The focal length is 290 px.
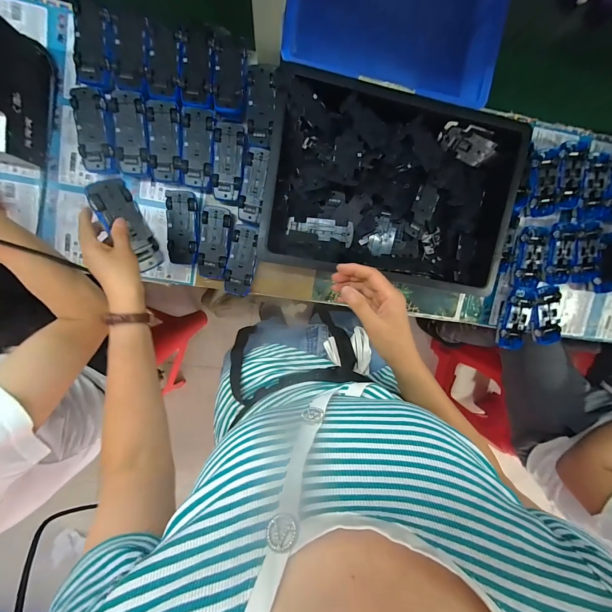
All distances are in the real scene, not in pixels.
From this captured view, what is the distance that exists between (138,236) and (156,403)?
24.3 cm

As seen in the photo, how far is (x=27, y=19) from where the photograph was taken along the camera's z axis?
0.508 meters

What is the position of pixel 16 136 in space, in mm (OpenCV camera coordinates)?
(-470, -276, 473)

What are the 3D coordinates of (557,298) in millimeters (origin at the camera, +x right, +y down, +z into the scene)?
(545, -17, 631)

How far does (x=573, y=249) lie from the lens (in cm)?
62.0

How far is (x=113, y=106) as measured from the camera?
0.499m

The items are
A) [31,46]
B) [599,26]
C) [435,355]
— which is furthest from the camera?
[435,355]

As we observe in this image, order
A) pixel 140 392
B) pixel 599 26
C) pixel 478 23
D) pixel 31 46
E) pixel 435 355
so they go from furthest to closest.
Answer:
pixel 435 355, pixel 599 26, pixel 478 23, pixel 31 46, pixel 140 392

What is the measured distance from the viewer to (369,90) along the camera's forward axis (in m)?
0.478

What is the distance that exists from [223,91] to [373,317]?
483 mm

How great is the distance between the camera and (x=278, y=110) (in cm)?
46.7

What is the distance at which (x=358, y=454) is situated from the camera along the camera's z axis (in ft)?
0.726

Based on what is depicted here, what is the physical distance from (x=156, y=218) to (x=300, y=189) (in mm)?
288

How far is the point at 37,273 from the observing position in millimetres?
442

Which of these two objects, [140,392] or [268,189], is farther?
[268,189]

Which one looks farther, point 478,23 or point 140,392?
point 478,23

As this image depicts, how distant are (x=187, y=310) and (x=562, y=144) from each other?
4.224ft

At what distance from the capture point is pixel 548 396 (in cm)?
80.4

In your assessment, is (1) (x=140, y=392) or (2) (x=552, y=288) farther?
(2) (x=552, y=288)

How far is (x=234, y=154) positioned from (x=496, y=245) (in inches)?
20.26

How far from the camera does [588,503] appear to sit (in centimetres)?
64.3

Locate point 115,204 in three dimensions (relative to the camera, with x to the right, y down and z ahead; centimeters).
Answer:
(-26.6, -14.2, 40.7)

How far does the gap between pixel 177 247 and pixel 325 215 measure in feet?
0.913
